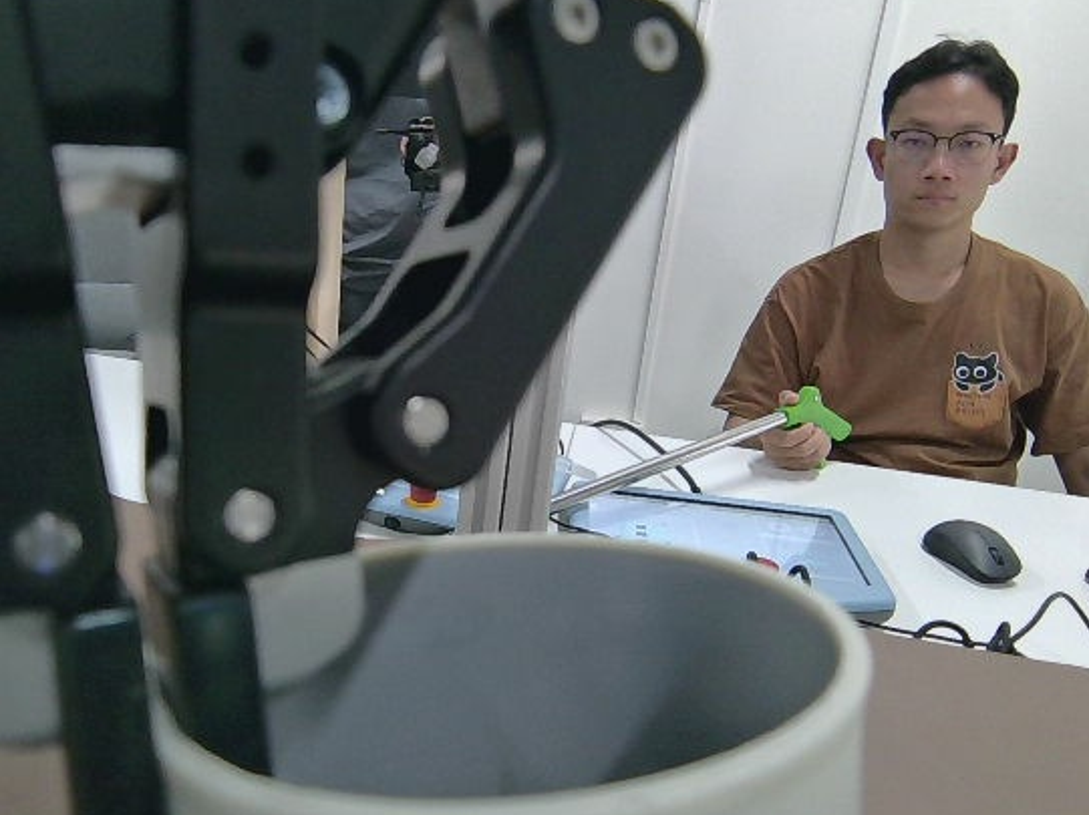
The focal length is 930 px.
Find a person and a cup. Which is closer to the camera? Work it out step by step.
Person: pixel (935, 337), depth ≈ 142.5 cm
Cup: pixel (530, 763), depth ≈ 15.4 cm
Depths: 15.4 < 142.5
Answer: cup
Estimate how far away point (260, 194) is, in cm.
8.9
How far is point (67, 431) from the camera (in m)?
0.088
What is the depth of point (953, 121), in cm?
131.7
